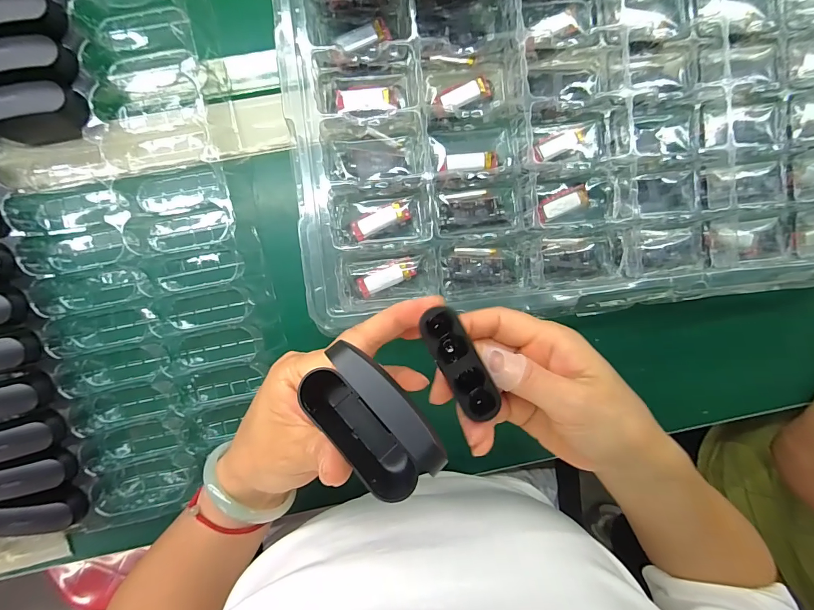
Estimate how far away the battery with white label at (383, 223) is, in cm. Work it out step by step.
Edge pixels: (351, 233), (408, 207)
True size ~ 4.7 cm
Size in pixels = sqrt((408 - 351)**2 + (233 - 207)**2) = 63 px
Focal length ~ 390 px
Depth = focal length * true size / size in pixels = 390 * 4.7 / 63 = 29.1 cm
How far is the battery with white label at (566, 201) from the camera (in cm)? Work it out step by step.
Edge pixels: (537, 213), (588, 192)
True size ~ 4.2 cm
Size in pixels = sqrt((588 - 537)**2 + (213 - 192)**2) = 55 px
Depth = focal length * true size / size in pixels = 390 * 4.2 / 55 = 29.8 cm
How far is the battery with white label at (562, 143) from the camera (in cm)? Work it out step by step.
Edge pixels: (533, 152), (585, 135)
True size ~ 4.1 cm
Size in pixels = sqrt((585 - 533)**2 + (152 - 135)**2) = 55 px
Depth = focal length * true size / size in pixels = 390 * 4.1 / 55 = 29.1 cm
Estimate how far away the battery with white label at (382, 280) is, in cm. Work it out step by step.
Edge pixels: (357, 290), (415, 264)
True size ~ 4.8 cm
Size in pixels = sqrt((415 - 357)**2 + (290 - 264)**2) = 64 px
Depth = focal length * true size / size in pixels = 390 * 4.8 / 64 = 29.2 cm
